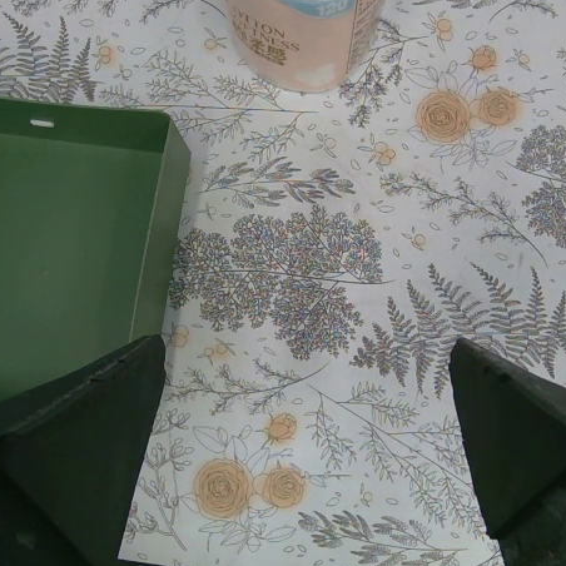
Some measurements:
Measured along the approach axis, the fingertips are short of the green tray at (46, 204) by 18.1 centimetres.
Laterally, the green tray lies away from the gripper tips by 18.6 centimetres left.
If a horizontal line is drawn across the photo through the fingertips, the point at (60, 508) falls below it.
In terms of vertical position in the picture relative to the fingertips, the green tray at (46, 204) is further up.
